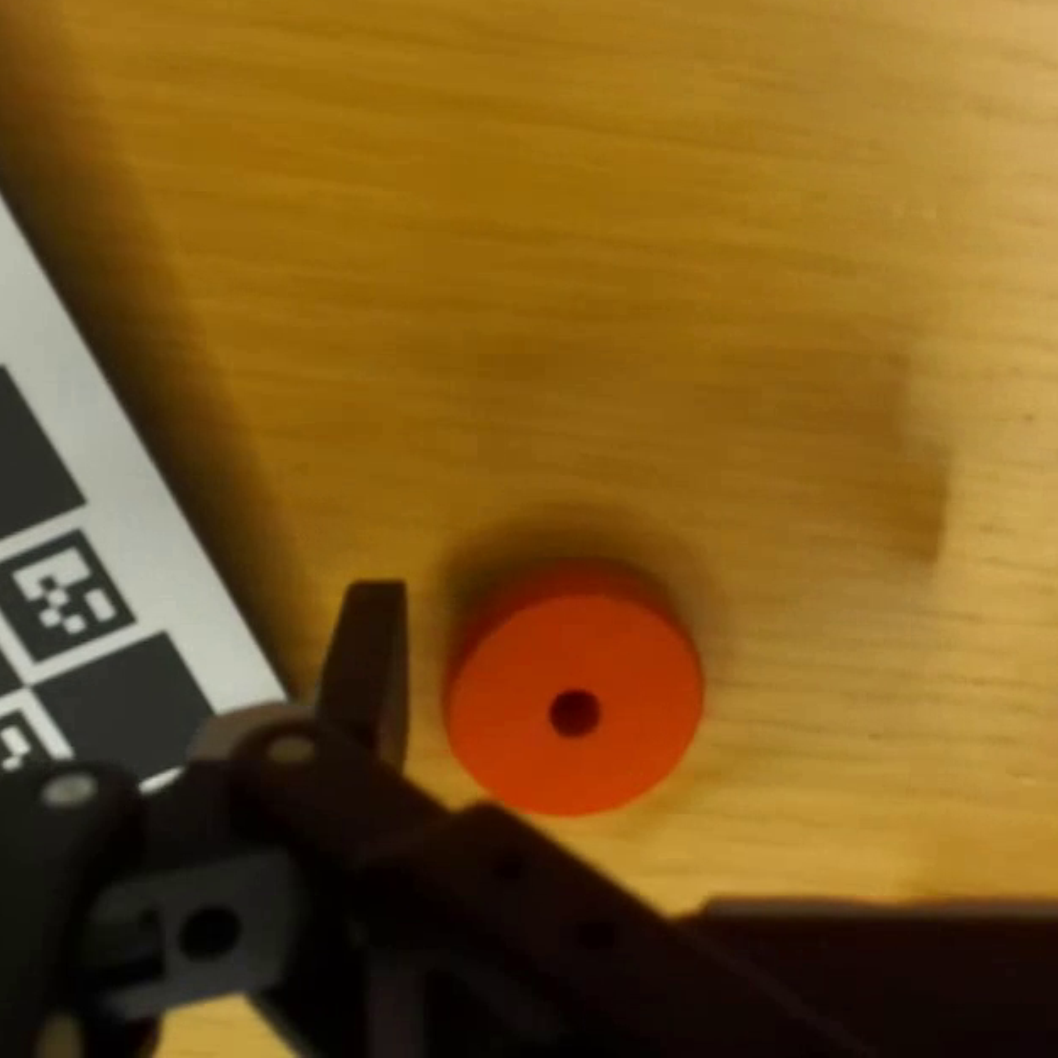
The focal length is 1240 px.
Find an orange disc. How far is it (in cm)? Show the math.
Pixel: (576, 671)
Edge pixels: (454, 751), (687, 634)
Span in the image = sqrt((687 - 454)^2 + (751 - 634)^2) = 261 px
Physical span ≈ 3.7 cm
Distance = focal length * physical span / span in the image = 1240 * 3.7 / 261 = 17.6 cm
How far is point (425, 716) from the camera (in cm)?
18.4
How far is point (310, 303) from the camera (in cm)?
16.2
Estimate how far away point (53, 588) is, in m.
0.160
